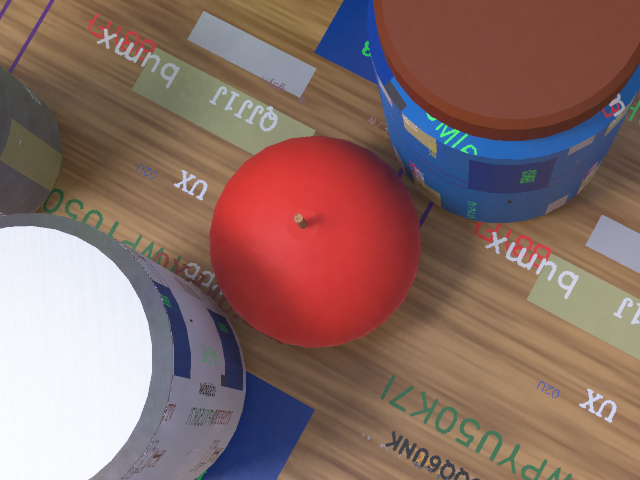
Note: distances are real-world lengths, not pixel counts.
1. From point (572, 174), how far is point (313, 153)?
7.3 cm.
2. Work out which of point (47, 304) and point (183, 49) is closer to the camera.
Point (47, 304).
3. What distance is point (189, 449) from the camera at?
33.5 cm.
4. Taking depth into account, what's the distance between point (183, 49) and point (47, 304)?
14.8 cm.
